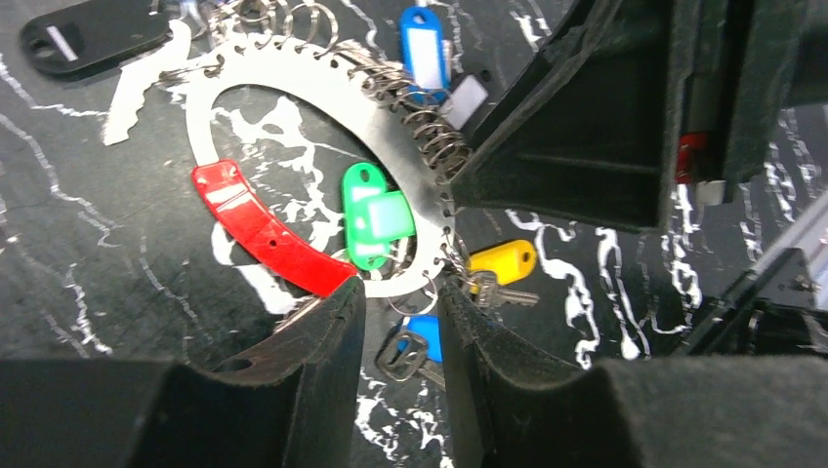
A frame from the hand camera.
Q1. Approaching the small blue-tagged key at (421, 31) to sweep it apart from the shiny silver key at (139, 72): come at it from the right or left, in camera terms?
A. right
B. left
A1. B. left

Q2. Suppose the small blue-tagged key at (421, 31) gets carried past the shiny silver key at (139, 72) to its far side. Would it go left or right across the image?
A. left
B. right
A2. A. left

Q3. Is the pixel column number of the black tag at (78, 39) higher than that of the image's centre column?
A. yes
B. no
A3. B. no

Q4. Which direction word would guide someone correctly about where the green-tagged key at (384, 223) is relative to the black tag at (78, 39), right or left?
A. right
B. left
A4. A. right

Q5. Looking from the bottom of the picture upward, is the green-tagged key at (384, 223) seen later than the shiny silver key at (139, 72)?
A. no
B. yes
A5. A. no

